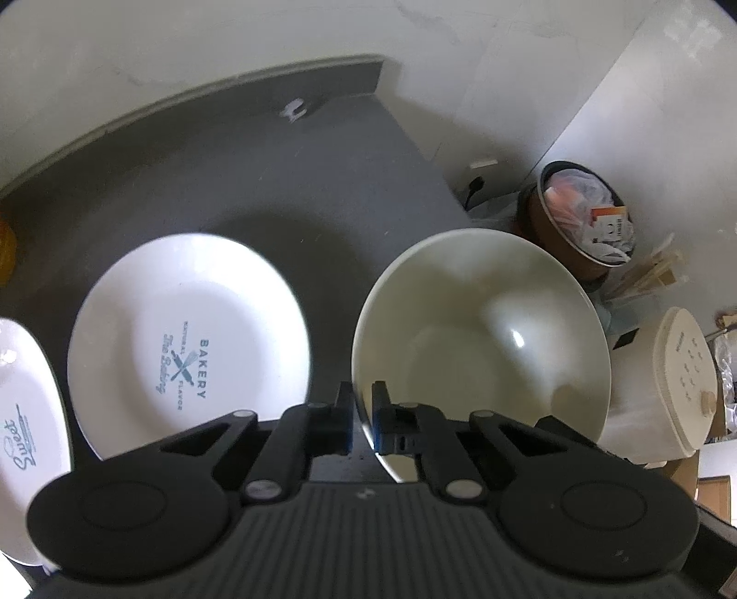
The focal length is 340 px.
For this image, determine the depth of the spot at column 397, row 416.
10.6 centimeters
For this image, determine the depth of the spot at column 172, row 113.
24.6 centimeters
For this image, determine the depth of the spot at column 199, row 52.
21.4 centimeters
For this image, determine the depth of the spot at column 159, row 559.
3.5 centimeters
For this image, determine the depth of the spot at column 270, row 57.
25.7 centimeters
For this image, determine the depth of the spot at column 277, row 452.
7.2 centimeters
